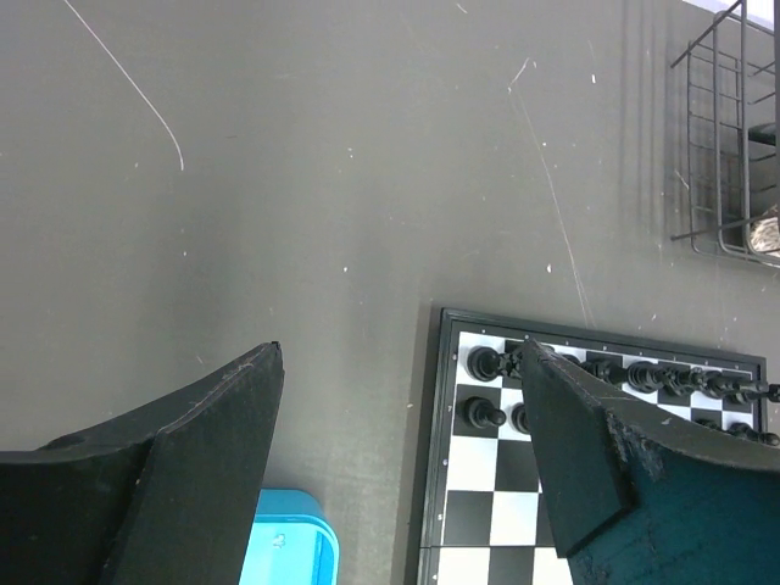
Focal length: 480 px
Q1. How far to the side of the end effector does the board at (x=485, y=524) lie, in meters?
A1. right 0.060 meters

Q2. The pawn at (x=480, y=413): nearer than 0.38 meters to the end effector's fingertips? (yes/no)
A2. yes

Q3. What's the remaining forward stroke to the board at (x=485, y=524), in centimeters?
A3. around 0.6 centimeters

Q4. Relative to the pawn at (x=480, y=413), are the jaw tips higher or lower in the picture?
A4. higher

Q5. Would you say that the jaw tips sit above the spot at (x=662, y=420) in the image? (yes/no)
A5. yes

